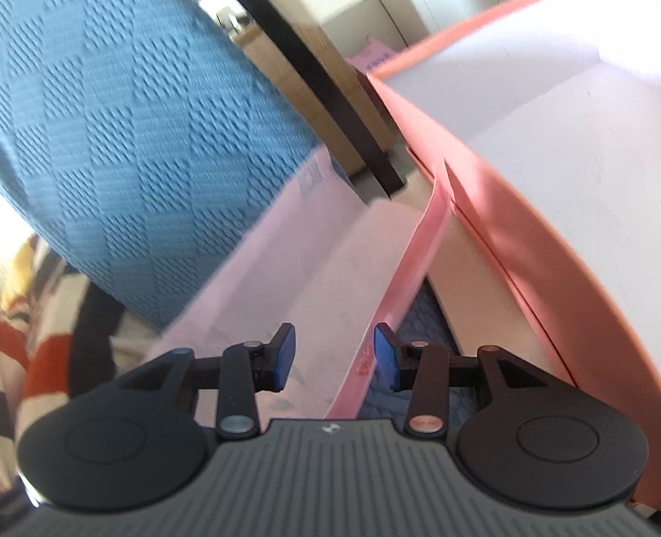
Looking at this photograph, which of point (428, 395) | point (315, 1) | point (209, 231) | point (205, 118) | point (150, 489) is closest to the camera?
point (150, 489)

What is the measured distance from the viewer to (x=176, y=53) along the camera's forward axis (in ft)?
0.667

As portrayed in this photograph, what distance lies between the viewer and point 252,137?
0.929ft

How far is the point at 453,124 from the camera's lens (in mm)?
268

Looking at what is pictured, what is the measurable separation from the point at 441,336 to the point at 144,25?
354 millimetres

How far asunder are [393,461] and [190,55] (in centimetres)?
29.7

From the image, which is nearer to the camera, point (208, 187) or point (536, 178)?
point (536, 178)

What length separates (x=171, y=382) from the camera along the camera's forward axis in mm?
69

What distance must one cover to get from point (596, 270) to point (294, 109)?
0.289 metres

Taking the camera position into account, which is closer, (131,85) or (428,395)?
(428,395)

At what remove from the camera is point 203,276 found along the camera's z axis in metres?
0.384

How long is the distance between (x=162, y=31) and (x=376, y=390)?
0.335m

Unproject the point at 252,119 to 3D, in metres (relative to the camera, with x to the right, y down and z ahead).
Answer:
(-0.073, -0.140, 0.271)

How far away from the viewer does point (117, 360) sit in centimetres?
35.8

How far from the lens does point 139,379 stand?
69 mm

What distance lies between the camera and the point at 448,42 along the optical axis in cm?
21.5

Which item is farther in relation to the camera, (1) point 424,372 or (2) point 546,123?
(2) point 546,123

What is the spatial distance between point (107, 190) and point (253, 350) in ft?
0.998

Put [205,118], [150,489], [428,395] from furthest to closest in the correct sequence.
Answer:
1. [205,118]
2. [428,395]
3. [150,489]

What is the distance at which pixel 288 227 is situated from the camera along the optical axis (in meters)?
0.299

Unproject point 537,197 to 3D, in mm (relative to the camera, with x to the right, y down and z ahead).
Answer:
(162, -55, 208)

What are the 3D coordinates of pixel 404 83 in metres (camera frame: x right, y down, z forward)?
(0.064, -0.158, 0.235)

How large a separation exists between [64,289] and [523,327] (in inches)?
22.74
